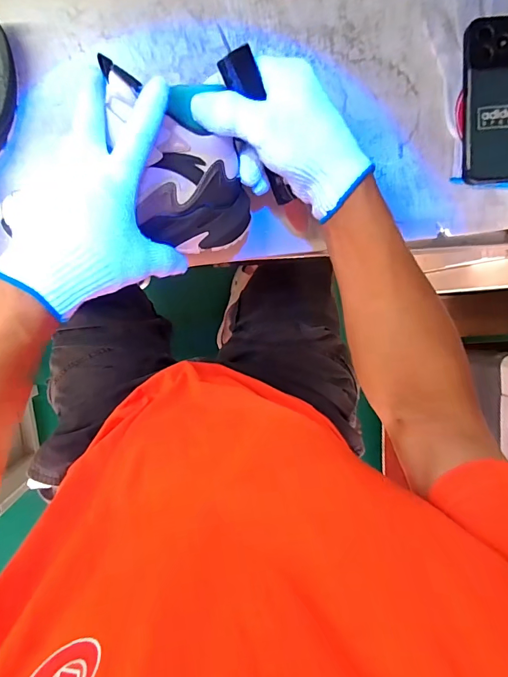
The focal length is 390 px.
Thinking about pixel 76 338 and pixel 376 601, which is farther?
pixel 76 338

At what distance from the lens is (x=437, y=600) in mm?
211

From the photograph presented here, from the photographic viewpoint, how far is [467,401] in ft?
1.17

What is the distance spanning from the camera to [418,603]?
21.1 cm

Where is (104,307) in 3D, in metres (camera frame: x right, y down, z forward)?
(-0.223, -0.045, 0.565)

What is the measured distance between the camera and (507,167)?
44.9 cm

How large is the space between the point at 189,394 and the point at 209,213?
22.8cm

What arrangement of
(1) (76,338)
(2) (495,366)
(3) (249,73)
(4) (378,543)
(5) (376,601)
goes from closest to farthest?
1. (5) (376,601)
2. (4) (378,543)
3. (3) (249,73)
4. (1) (76,338)
5. (2) (495,366)

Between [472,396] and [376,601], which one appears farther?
[472,396]

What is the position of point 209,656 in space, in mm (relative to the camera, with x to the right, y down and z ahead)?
(-23, 162, 195)

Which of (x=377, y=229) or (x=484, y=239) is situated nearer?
(x=377, y=229)

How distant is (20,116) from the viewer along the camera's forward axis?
0.39 m

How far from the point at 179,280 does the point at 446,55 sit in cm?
79.0

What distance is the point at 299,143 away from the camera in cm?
31.9

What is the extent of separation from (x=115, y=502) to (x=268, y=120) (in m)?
0.35

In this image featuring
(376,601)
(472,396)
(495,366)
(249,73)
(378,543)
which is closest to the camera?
(376,601)

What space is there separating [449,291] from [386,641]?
58.3 cm

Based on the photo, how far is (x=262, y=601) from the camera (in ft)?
0.74

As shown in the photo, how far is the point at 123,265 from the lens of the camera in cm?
31.1

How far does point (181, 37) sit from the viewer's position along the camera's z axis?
0.41 metres

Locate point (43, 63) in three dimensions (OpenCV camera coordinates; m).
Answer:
(-0.218, -0.283, 0.393)

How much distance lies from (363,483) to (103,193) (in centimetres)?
29.3

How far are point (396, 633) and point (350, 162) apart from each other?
1.018ft
